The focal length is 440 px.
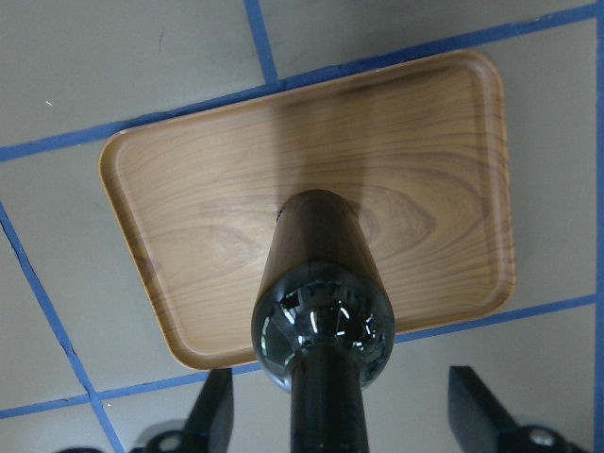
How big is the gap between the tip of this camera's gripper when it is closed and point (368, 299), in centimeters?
5.3

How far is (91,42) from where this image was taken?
0.31 metres

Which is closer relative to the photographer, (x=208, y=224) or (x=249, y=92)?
(x=249, y=92)

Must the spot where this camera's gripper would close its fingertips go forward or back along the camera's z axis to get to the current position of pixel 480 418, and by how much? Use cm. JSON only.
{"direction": "back", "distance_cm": 3.7}

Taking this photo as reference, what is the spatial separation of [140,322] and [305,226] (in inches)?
8.27

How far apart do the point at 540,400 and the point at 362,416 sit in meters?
0.36

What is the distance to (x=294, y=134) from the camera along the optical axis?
1.099 feet

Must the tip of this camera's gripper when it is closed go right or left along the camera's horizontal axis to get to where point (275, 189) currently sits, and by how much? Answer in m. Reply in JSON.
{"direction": "left", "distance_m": 0.037}

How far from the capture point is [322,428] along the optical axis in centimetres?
14.9

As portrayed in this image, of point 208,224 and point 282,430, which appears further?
point 282,430

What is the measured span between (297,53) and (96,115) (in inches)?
6.24

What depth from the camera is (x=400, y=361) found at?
1.351 ft

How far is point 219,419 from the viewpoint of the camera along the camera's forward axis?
12.9cm

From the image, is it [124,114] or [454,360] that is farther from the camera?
[454,360]

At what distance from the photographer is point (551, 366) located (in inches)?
16.38

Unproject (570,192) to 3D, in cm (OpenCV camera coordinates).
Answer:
(21.5, -2.7, 35.5)

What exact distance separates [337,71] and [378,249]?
147mm

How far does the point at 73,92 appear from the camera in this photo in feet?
1.06

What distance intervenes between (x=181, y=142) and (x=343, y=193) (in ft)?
0.44

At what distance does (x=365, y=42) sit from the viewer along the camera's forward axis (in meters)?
0.31

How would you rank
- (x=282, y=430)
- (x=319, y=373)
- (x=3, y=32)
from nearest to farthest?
1. (x=319, y=373)
2. (x=3, y=32)
3. (x=282, y=430)

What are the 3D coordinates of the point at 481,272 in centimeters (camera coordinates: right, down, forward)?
(15.1, 4.0, 37.6)

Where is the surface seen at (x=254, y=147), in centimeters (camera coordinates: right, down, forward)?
(-4.0, -6.0, 33.8)

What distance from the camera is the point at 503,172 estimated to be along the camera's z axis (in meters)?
0.34

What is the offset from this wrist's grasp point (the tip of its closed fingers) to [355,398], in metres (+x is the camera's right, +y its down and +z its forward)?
(0.007, 0.007, 0.005)

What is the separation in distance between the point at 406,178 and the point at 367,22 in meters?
0.12

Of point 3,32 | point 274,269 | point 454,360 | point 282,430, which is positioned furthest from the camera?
point 282,430
